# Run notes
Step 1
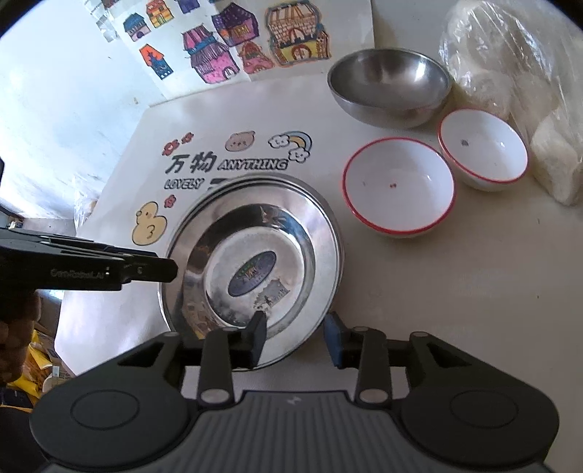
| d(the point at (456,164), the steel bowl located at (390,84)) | 0.131 meters |
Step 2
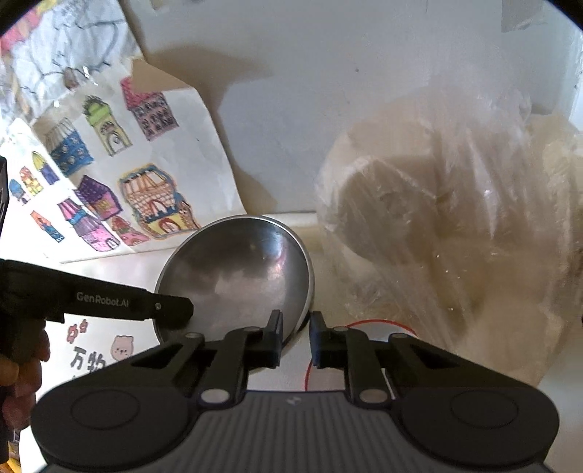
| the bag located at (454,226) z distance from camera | 0.116 meters |
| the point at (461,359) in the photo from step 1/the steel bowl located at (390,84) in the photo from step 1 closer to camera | The point at (461,359) in the photo from step 1 |
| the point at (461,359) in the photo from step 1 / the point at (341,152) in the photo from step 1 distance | 0.241 meters |
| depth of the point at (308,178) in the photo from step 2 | 0.233 meters |
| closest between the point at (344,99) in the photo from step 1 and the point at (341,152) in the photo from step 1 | The point at (344,99) in the photo from step 1 |
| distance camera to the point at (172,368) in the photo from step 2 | 0.062 meters |
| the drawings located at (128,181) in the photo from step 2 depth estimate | 0.236 meters |
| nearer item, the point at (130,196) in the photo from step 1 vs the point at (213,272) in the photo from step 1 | The point at (213,272) in the photo from step 1 |
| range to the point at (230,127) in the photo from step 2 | 0.196 meters |
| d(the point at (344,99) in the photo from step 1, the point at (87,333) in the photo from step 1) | 0.399 meters |
